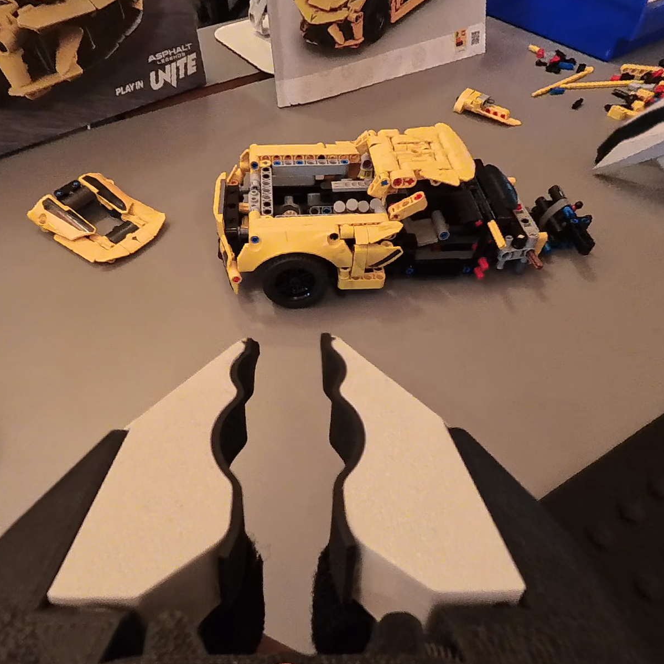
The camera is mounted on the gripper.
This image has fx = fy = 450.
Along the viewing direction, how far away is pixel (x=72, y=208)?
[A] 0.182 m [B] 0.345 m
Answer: [B] 0.345 m
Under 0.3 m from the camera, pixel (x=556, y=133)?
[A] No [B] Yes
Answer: [A] No
